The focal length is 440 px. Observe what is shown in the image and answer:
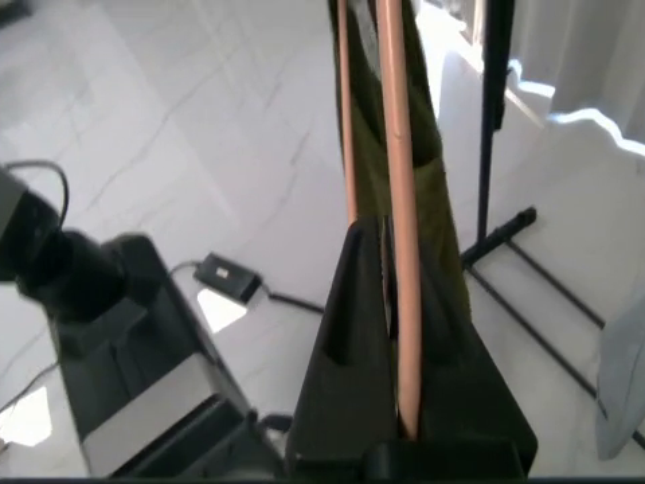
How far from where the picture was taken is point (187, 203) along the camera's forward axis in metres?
1.651

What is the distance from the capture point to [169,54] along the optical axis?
2308 millimetres

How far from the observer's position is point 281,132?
5.679 ft

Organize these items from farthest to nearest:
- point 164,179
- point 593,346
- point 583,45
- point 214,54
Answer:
point 214,54, point 164,179, point 583,45, point 593,346

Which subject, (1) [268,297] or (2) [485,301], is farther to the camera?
(1) [268,297]

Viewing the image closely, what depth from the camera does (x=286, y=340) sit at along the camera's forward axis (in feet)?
4.057

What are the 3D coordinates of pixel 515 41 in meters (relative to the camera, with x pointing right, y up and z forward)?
(0.694, 0.723, 1.511)

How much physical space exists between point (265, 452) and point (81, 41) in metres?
3.038

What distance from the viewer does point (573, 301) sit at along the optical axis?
42.63 inches

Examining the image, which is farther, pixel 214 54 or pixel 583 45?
pixel 214 54

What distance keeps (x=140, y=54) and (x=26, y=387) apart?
70.67 inches

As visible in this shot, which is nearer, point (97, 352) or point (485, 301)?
point (97, 352)

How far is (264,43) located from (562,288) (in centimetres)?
175.6

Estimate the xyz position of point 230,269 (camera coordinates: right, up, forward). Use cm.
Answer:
(-28.6, -8.6, 138.2)

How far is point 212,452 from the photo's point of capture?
415 mm

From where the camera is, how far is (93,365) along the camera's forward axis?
477 mm

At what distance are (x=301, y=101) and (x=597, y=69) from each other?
1.074 meters

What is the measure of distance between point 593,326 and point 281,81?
5.033ft

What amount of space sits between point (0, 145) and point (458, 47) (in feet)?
7.457

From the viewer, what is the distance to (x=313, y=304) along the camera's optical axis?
127.3cm

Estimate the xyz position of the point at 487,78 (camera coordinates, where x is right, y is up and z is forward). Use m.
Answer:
(0.305, 0.302, 0.782)

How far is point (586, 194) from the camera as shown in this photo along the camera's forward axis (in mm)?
1253

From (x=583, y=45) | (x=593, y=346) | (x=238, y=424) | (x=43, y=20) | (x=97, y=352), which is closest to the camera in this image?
(x=238, y=424)
